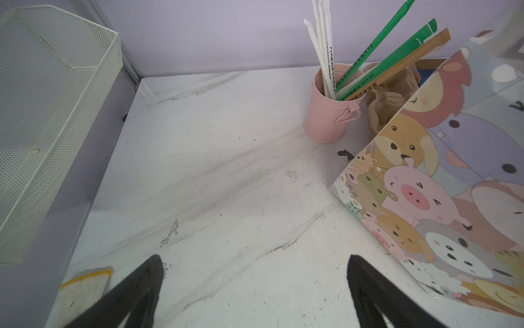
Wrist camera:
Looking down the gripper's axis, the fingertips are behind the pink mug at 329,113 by 0.272 metres.
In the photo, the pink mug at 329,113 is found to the right of the gripper.
